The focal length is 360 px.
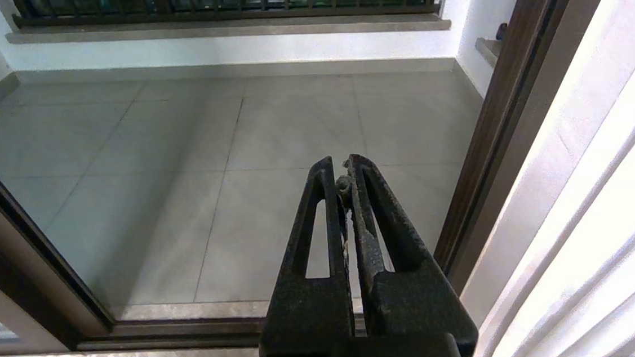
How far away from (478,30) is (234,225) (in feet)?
5.065

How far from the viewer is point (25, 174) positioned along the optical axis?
135.4cm

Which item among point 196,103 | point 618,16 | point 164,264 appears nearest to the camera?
point 618,16

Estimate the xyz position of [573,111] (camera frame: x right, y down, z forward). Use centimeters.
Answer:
(32.1, -8.4, 45.2)

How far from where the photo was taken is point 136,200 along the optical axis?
4.097 ft

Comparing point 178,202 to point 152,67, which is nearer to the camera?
point 178,202

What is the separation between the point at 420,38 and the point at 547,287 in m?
1.660

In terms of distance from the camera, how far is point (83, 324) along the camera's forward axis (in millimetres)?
901

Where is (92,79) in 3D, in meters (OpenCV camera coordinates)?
(-1.142, -0.504, 1.807)

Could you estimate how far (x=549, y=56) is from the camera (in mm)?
458

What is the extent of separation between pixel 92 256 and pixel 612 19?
4.264ft

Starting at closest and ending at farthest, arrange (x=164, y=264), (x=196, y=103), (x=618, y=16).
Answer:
1. (x=618, y=16)
2. (x=164, y=264)
3. (x=196, y=103)

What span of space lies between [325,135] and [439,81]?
689 millimetres

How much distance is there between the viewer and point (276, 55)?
1.892 metres

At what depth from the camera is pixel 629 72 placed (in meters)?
0.385

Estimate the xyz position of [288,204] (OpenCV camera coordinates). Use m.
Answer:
(-0.100, 0.091, 1.244)

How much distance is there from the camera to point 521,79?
0.512 m

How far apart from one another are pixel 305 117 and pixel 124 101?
861 millimetres

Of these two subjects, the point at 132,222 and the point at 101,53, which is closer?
the point at 132,222

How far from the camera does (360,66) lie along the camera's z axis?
186.1 centimetres

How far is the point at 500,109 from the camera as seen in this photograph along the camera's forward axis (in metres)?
0.552

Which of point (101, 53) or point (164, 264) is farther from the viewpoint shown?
point (101, 53)

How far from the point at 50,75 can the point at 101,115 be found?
20.58 inches
